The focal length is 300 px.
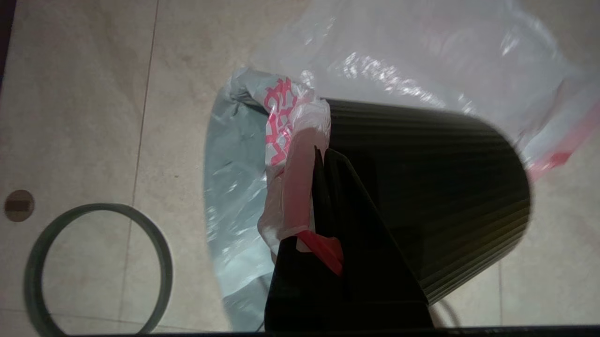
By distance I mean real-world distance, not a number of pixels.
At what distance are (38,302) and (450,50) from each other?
0.797 metres

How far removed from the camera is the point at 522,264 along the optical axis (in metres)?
0.446

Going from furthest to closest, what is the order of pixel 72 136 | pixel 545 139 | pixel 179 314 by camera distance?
pixel 72 136 → pixel 179 314 → pixel 545 139

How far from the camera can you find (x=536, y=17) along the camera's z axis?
0.483 meters

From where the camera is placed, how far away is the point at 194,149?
53.9cm

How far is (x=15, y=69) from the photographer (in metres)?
0.589

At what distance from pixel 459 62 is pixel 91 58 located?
65.9 centimetres

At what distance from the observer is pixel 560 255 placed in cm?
44.1

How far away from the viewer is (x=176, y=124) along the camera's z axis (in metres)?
0.550

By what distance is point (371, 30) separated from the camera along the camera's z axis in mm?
449

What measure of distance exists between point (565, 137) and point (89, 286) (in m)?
0.791

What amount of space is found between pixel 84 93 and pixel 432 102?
2.032ft

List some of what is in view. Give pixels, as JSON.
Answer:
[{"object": "full trash bag", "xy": [238, 187]}]

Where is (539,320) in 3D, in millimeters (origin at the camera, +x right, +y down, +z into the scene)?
(345, 218, 422)

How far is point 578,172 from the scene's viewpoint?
1.469ft

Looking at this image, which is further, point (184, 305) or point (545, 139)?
point (184, 305)

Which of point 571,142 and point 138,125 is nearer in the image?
point 571,142

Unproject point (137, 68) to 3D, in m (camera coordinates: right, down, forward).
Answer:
(-0.309, -0.191, 0.575)
